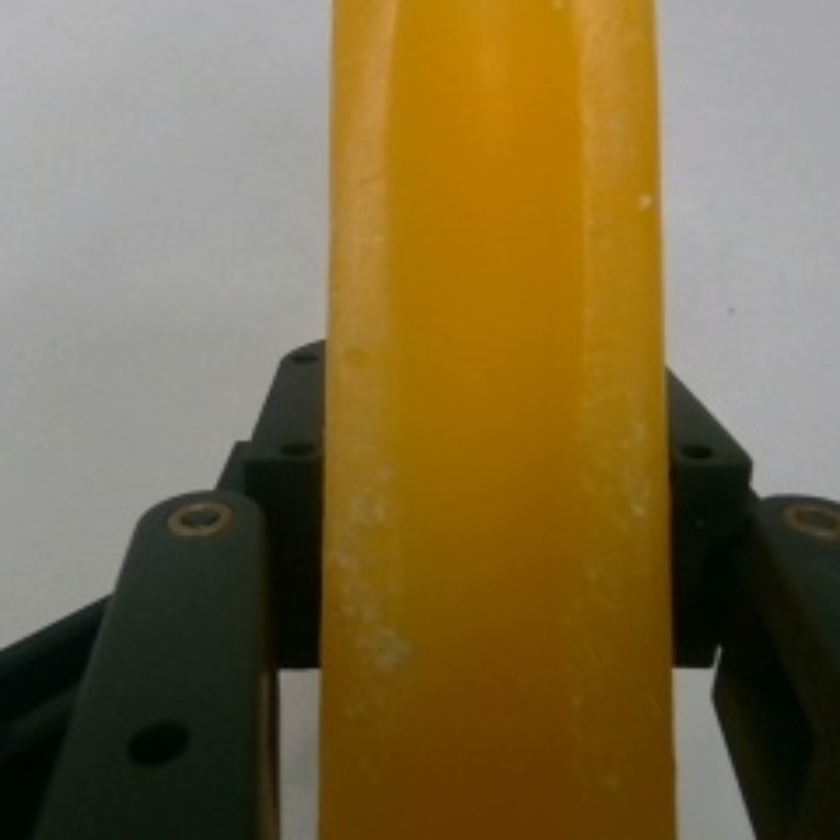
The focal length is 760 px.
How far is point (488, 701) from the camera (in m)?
0.07
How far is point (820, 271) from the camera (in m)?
0.20
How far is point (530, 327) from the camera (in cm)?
7.3
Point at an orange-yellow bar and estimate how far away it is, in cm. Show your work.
Position in the image: (495, 526)
Endpoints: (327, 420), (663, 420)
Size in the image = 663 − 327 = 336 px
Physical size ≈ 3.3 cm
Depth = focal length × physical size ÷ size in the image = 760 × 3.3 ÷ 336 = 7.5 cm
